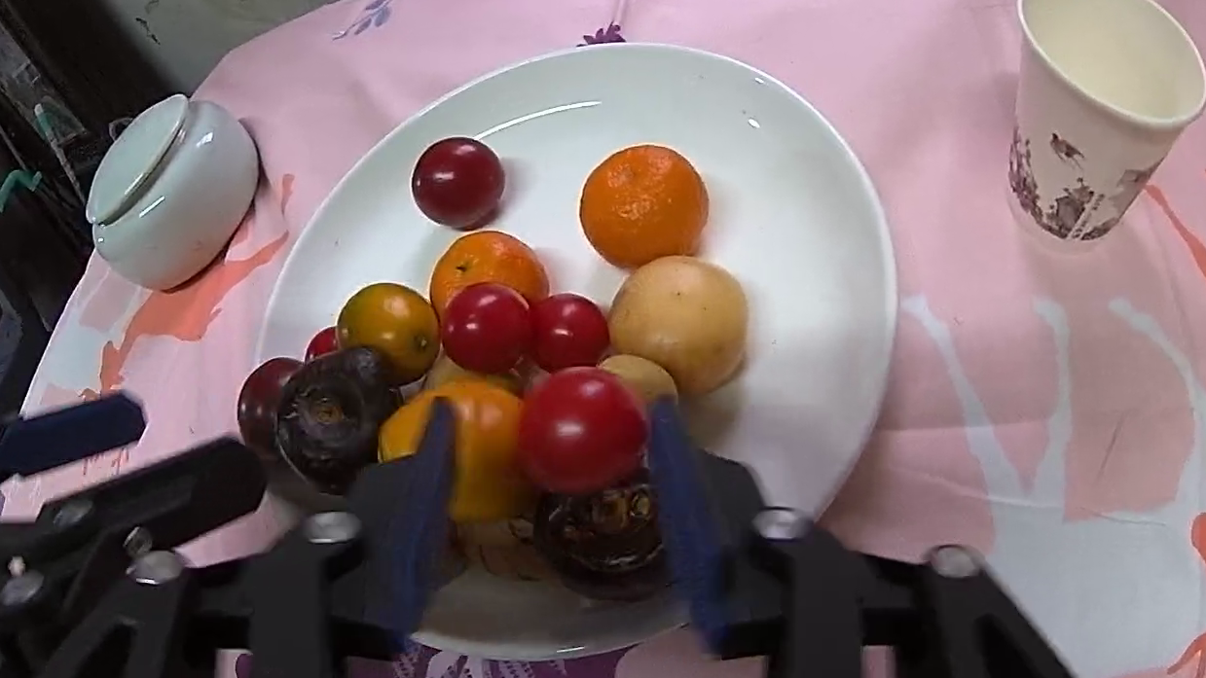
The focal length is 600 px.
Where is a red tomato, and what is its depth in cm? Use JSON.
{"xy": [582, 430], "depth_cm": 12.3}
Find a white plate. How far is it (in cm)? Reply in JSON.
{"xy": [809, 211], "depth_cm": 20.3}
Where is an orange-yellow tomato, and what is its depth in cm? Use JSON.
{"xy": [483, 454], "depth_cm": 13.9}
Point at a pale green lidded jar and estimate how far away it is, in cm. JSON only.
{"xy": [176, 192], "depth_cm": 31.2}
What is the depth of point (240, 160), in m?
0.35
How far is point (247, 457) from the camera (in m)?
0.11
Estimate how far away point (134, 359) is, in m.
0.33
